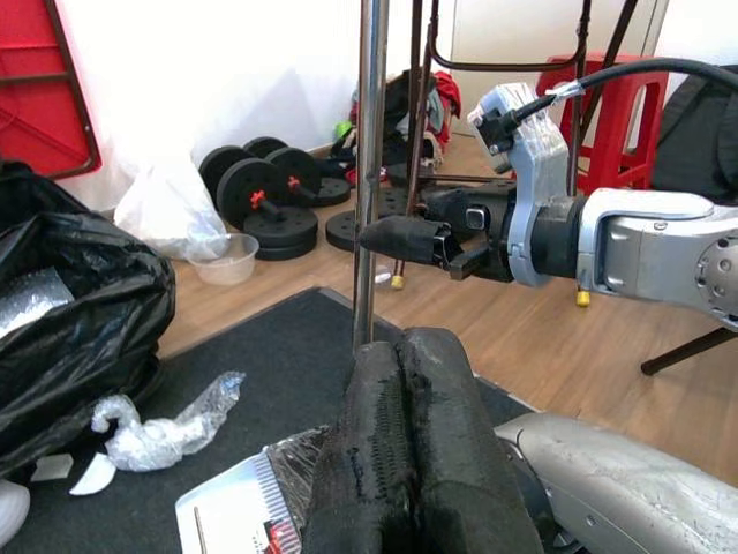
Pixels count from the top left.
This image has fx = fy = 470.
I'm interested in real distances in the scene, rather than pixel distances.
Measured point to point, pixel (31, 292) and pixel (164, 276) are 9.1 inches apart.
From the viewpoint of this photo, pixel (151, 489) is 24.1 inches away.
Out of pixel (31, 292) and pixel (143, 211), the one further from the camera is pixel (143, 211).
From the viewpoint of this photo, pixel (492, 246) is 11.5 inches away.
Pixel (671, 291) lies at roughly 9.7 inches from the camera.
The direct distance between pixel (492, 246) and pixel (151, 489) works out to 22.5 inches.
